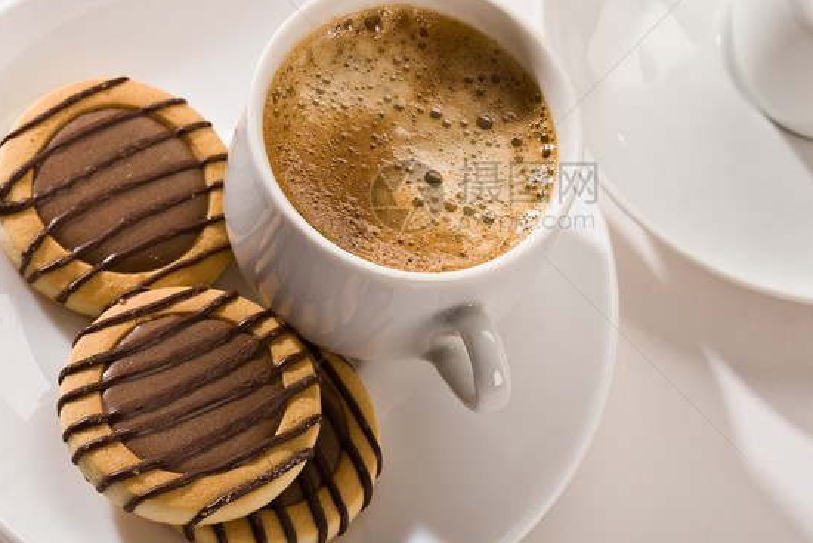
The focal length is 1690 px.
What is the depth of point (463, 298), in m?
0.30
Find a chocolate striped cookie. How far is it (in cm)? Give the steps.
Location: (191, 404)
Edge pixels: (61, 392), (321, 419)
Apparent size = sqrt((321 - 61)^2 + (419 - 392)^2) = 261 px
Actual size ≈ 4.8 cm
Depth = focal length * actual size / apparent size = 1690 * 4.8 / 261 = 31.1 cm
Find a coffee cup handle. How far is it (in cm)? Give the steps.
Location: (472, 358)
Edge pixels: (453, 311), (491, 412)
Apparent size = sqrt((491 - 453)^2 + (412 - 311)^2) = 108 px
Actual size ≈ 1.9 cm
Depth = focal length * actual size / apparent size = 1690 * 1.9 / 108 = 29.7 cm
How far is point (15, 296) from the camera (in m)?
0.32
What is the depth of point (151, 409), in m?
0.31
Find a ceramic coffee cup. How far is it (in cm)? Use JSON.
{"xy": [373, 287], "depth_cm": 29.8}
